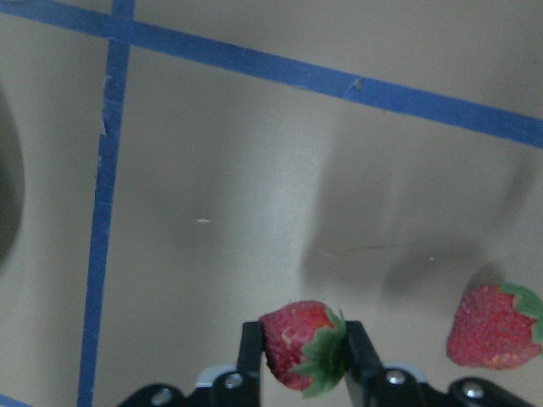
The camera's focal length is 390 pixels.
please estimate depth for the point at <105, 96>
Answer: About 6.8 inches.
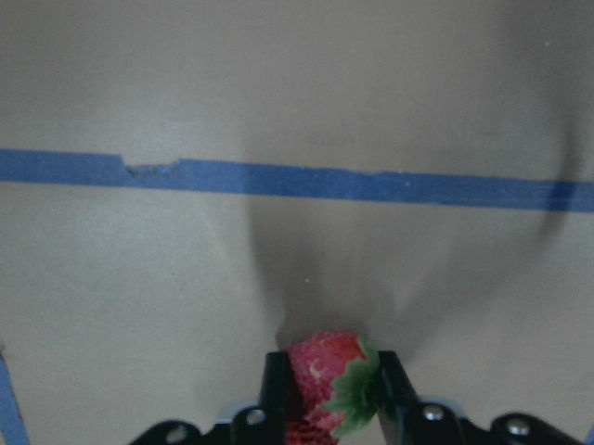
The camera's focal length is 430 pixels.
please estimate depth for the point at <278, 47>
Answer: About 4.4 inches.
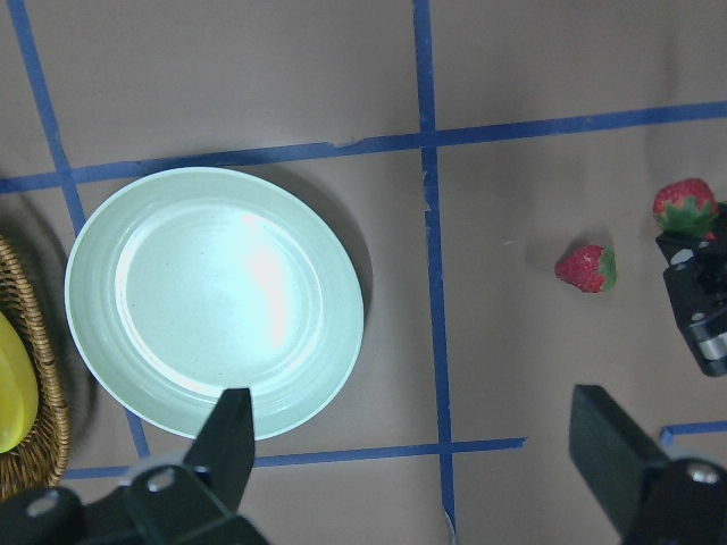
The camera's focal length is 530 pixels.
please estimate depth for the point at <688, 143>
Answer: About 13.1 inches.
